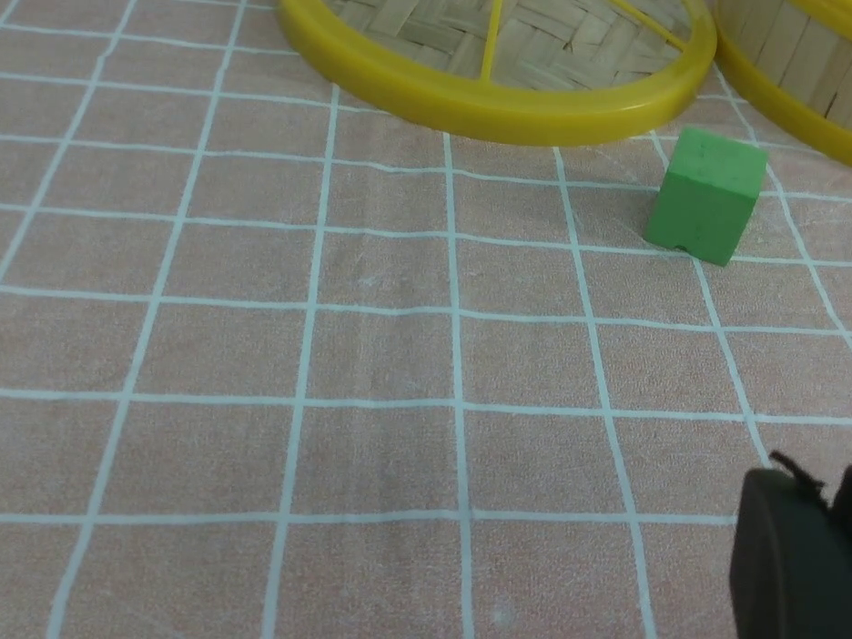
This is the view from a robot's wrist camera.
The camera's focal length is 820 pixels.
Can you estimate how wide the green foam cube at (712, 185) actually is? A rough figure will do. That'd be about 3 cm.
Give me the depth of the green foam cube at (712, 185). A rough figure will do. About 29 cm.
